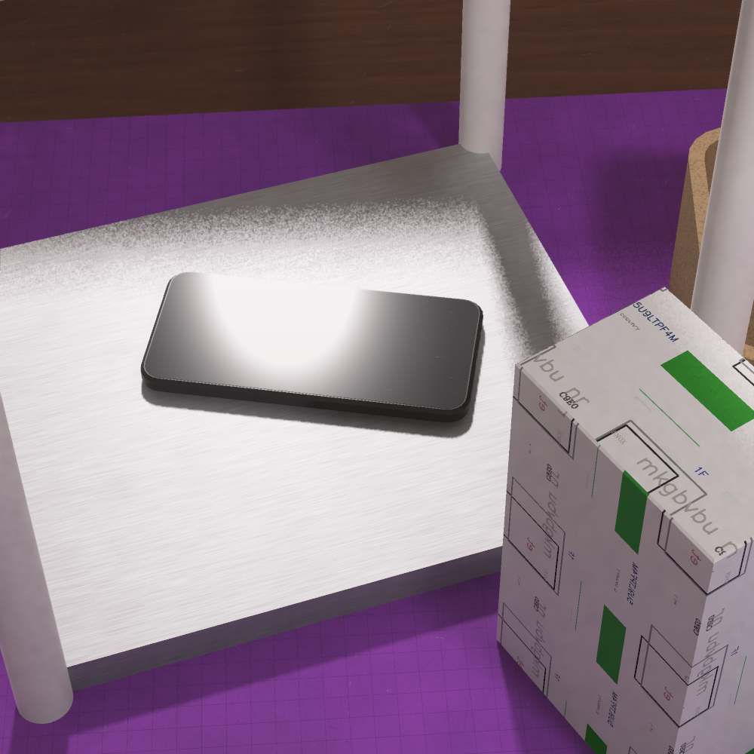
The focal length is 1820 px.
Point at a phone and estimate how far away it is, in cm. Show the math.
Location: (315, 346)
Edge pixels: (153, 328), (476, 363)
Apparent span = √((476 − 153)² + (363 − 328)²) = 325 px
Real span ≈ 14.1 cm
Distance from the camera = focal length × real span ÷ apparent span = 1820 × 14.1 ÷ 325 = 79.0 cm
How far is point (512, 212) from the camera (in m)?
0.852
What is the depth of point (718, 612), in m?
0.564
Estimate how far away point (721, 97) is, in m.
0.933
